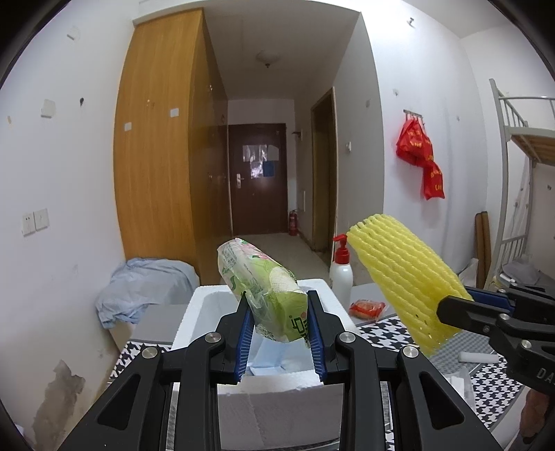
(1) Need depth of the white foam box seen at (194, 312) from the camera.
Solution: Along the camera's viewing axis, the white foam box seen at (194, 312) is 22.2 cm out.
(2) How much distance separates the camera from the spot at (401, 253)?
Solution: The spot at (401, 253) appears at a camera distance of 12.9 cm.
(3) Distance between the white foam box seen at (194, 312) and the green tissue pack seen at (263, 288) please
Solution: The white foam box seen at (194, 312) and the green tissue pack seen at (263, 288) sit about 15.6 cm from each other.
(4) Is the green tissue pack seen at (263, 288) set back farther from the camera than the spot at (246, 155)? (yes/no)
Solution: no
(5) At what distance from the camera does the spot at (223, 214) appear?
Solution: The distance between the lens and the spot at (223, 214) is 279.0 cm.
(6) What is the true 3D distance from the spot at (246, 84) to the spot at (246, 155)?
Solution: A string stretched from the spot at (246, 84) to the spot at (246, 155) would measure 129.3 cm.
